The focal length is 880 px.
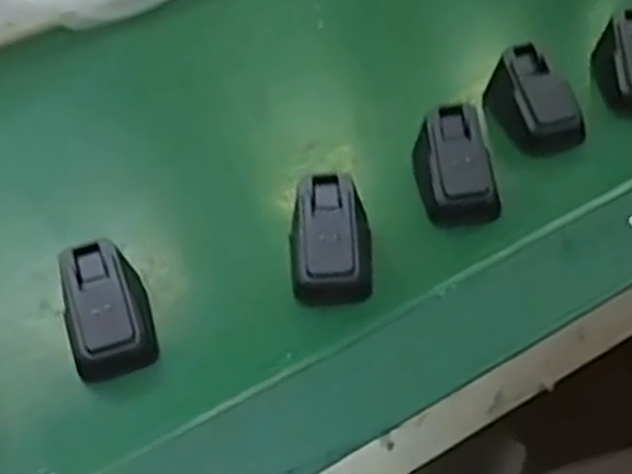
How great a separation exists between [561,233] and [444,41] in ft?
2.41

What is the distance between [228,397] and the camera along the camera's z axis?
0.44 meters

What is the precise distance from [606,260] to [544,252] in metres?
0.03

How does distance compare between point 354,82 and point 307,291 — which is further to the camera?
point 354,82

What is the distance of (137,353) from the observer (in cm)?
44.1

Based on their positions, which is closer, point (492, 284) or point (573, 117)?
point (492, 284)

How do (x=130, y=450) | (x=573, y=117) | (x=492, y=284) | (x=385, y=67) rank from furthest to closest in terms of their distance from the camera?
(x=385, y=67), (x=573, y=117), (x=492, y=284), (x=130, y=450)

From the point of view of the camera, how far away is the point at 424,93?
1206 millimetres

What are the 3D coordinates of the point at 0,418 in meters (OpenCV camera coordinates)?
(-0.159, 0.091, 0.436)

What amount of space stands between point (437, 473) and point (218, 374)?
734 mm

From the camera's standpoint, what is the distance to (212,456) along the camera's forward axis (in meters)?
0.42

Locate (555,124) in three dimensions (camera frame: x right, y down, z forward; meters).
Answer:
(0.146, -0.068, 0.540)

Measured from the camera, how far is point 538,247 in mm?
478

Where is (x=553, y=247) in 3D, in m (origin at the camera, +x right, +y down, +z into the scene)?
(0.128, 0.006, 0.478)

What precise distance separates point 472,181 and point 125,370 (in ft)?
0.71

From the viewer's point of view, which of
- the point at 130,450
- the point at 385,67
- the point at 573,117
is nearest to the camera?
the point at 130,450

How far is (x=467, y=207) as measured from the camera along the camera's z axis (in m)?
0.50

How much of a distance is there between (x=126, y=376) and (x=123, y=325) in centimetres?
2.9

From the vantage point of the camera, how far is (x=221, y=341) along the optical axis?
45.9cm

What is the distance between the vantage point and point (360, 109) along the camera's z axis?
1200 millimetres

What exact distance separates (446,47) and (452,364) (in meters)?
0.80

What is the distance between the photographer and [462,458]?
112.6 cm

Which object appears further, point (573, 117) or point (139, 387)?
point (573, 117)
